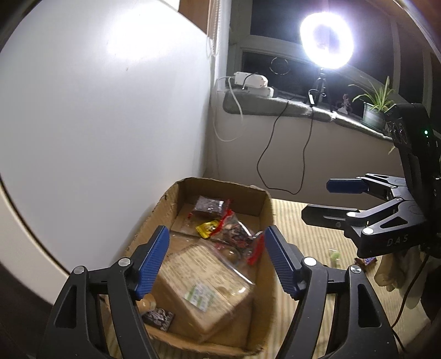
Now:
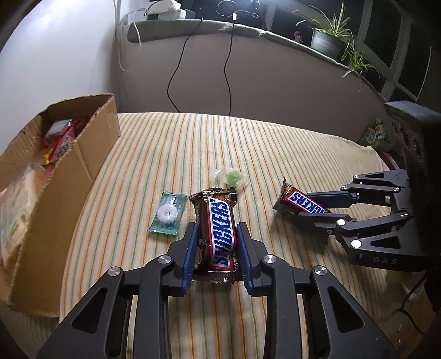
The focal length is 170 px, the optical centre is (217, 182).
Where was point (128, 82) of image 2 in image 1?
[220, 150]
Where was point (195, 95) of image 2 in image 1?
[278, 170]
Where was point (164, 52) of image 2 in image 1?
[257, 129]
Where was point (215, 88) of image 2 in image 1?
[294, 165]
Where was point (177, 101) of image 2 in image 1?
[265, 177]
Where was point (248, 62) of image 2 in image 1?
[321, 144]
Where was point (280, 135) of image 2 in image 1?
hidden
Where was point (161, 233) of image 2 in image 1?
hidden
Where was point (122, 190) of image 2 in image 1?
hidden
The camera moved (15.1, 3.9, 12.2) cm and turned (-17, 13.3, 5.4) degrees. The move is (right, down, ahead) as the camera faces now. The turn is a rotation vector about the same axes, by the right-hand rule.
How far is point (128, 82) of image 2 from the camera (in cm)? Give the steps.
Match in image 1: (220, 150)
Lens distortion: too large to triangulate
Estimated depth ~ 44.5 cm
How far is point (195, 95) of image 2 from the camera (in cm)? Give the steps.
Match in image 1: (278, 170)
Lens distortion: too large to triangulate
Estimated depth ~ 51.2 cm
